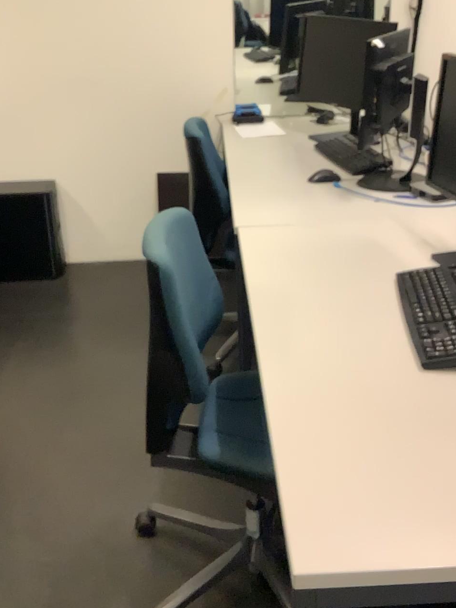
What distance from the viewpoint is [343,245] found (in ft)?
7.06

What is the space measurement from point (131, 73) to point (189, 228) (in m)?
2.11

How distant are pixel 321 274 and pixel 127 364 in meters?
1.30

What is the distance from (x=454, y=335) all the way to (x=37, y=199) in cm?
256

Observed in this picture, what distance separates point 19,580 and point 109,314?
158 cm

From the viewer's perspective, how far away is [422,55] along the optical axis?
12.3ft

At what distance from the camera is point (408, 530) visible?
113 cm

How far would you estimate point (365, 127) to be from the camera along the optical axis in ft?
10.6

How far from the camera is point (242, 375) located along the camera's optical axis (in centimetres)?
213

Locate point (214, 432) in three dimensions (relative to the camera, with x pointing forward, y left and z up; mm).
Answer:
(1811, 32, -296)

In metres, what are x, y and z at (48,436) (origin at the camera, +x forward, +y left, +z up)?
(2.63, 0.60, -0.44)

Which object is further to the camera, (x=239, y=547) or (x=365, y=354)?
(x=239, y=547)

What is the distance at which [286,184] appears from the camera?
8.87 feet

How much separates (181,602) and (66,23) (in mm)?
2692

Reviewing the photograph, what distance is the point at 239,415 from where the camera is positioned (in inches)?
74.0

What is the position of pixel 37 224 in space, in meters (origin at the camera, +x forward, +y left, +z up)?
(3.73, 0.92, 0.39)

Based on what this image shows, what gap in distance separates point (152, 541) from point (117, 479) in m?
0.30

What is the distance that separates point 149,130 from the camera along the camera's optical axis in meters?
3.80

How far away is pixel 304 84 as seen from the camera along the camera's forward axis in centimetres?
340
